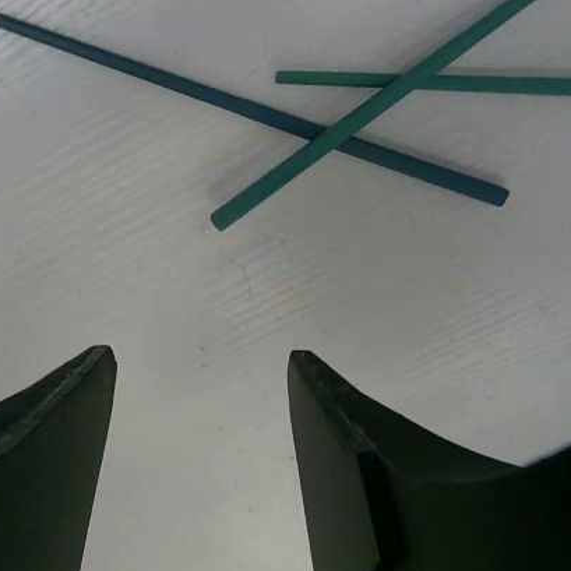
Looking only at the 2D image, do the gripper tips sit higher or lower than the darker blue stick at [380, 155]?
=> lower
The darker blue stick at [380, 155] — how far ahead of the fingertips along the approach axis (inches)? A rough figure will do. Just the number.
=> 3
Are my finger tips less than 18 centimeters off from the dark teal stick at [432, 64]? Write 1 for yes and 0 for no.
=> 1
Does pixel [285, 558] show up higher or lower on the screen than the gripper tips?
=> lower
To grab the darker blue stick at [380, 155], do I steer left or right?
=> right
